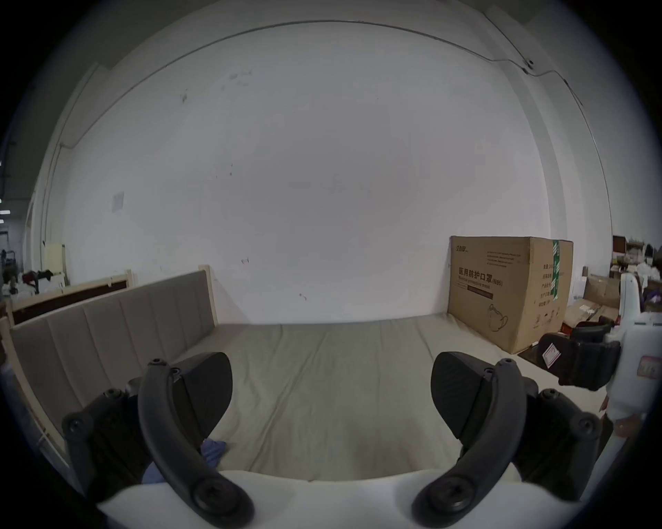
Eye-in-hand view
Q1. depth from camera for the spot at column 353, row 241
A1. 107 centimeters

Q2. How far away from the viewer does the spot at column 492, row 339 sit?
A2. 68 centimeters

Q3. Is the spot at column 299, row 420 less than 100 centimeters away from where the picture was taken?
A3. yep

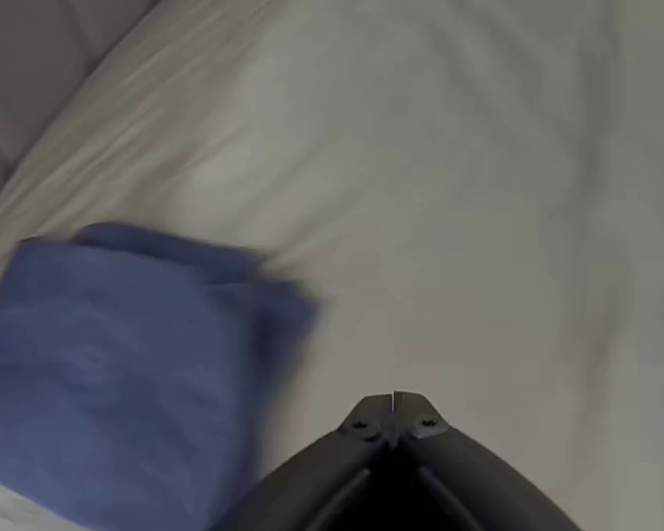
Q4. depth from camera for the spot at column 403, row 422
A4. 9 centimeters

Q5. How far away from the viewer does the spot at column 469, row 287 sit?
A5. 28 centimeters

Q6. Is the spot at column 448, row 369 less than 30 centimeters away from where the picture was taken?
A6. yep

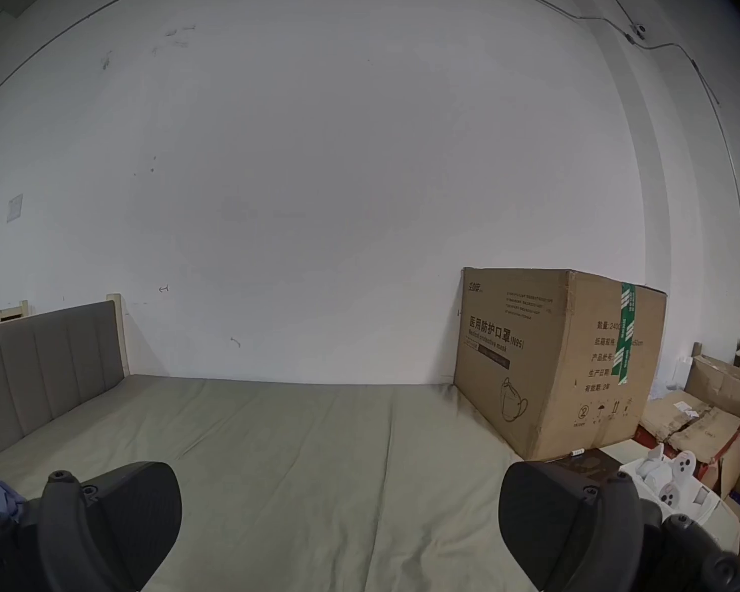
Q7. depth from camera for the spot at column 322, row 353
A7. 111 centimeters

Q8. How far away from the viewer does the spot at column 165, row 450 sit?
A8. 52 centimeters

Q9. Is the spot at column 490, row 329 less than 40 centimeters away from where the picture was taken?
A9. nope

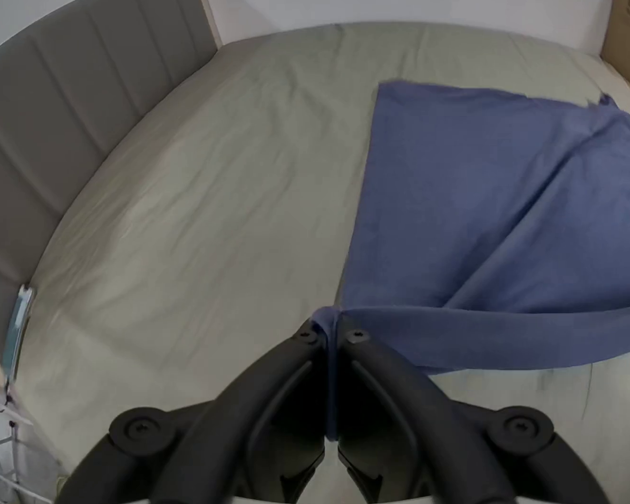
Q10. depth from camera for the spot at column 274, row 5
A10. 63 centimeters

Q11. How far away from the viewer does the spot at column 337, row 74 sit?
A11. 42 centimeters

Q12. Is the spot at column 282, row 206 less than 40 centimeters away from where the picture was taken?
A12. yep

